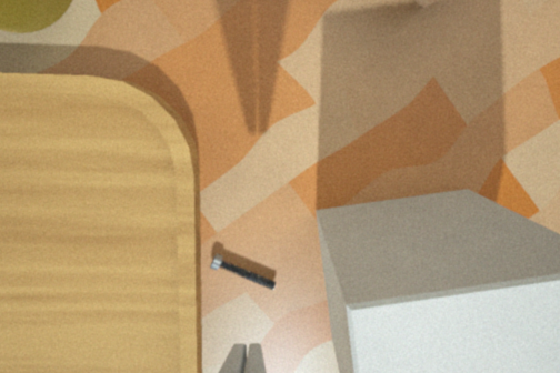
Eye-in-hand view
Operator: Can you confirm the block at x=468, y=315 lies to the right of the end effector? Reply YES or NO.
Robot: YES.
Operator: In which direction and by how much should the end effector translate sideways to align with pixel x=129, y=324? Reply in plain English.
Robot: The lateral offset of pixel x=129, y=324 from the gripper fingertips is 5.5 centimeters left.
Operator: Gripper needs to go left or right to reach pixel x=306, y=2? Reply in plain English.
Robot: To reach pixel x=306, y=2, the hand has to go right.
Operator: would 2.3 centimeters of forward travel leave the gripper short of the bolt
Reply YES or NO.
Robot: YES.
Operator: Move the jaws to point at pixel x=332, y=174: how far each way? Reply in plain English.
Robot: Lining the jaws up with pixel x=332, y=174 requires a translation of 2.9 centimeters right and 3.6 centimeters up.
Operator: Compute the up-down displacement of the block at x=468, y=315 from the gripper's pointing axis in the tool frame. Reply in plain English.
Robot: In the tool frame, the up-or-down offset from the tool line to the block at x=468, y=315 is 2.1 centimeters up.
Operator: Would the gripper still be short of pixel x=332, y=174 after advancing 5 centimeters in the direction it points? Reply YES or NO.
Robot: YES.
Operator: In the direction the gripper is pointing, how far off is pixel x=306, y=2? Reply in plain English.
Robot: The fingertips would draw even with pixel x=306, y=2 after a forward move of 6.2 centimeters.
